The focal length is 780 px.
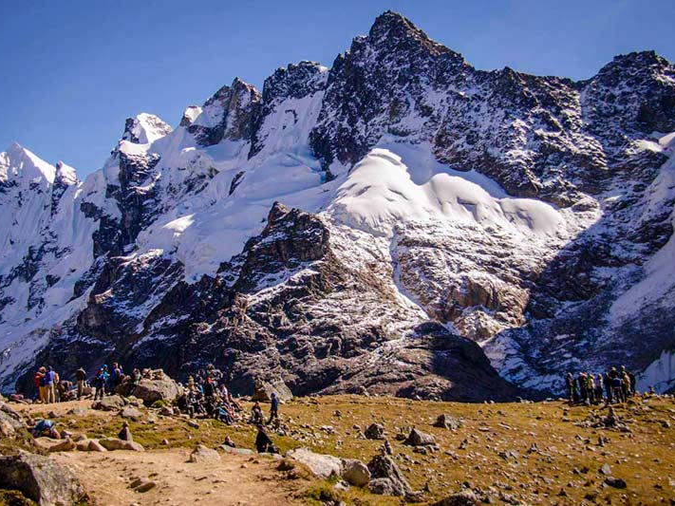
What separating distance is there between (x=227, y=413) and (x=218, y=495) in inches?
673

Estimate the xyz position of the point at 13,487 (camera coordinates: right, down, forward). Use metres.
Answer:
(-9.16, 6.64, 21.97)

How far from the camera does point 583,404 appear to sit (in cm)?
6071

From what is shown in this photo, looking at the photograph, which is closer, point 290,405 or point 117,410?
point 117,410

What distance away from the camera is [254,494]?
25.5 metres

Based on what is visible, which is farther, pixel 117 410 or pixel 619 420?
pixel 619 420

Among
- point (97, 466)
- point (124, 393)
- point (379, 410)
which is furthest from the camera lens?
point (379, 410)

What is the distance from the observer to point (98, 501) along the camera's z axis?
23803 millimetres

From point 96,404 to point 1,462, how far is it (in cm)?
1787

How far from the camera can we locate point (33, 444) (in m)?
26.3

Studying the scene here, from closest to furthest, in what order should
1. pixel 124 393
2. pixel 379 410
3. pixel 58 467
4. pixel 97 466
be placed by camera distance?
pixel 58 467 → pixel 97 466 → pixel 124 393 → pixel 379 410

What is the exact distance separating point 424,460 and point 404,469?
3340mm

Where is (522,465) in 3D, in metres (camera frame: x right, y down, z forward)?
(9.86, 11.34, 41.88)

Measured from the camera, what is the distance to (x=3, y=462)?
22.4 meters

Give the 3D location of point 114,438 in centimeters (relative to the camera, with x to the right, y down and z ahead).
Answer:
(-938, 778, 3270)

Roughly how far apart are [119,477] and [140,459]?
2940 millimetres

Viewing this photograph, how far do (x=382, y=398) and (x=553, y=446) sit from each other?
23.9 m

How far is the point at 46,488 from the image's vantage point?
22376mm

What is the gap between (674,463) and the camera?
1696 inches

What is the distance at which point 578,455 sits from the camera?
4464cm

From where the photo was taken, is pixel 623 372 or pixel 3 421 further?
pixel 623 372

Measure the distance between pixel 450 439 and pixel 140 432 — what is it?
20.2 m

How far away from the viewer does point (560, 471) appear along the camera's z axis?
1618 inches
